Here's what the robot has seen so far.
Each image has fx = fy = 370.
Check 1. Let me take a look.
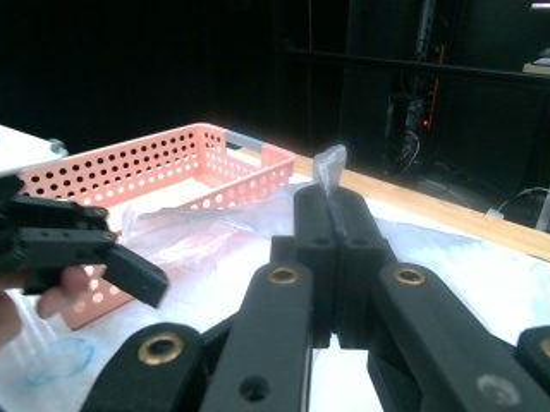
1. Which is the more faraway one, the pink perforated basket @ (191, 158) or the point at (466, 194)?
My answer is the point at (466, 194).
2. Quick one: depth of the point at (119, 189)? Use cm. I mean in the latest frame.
Around 51.4 cm.
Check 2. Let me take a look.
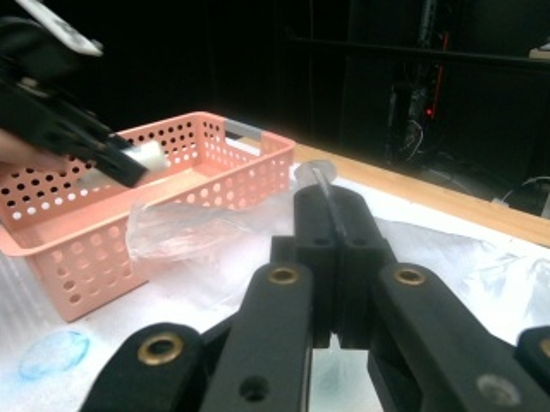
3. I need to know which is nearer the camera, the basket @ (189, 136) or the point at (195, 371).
The point at (195, 371), I think.
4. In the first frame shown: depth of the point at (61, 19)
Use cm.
100.1 cm.
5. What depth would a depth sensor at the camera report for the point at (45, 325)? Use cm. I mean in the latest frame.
32.2 cm, roughly.
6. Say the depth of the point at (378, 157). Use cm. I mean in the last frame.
Close to 167.1 cm.
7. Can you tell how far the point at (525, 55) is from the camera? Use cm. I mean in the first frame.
Close to 154.1 cm.
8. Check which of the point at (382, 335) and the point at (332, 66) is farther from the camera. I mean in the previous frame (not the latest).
The farther one is the point at (332, 66).
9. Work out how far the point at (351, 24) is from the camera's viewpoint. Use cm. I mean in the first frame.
Maybe 127.1 cm.
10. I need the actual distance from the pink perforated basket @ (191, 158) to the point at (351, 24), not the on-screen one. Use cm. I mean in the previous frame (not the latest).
It's about 97.1 cm.
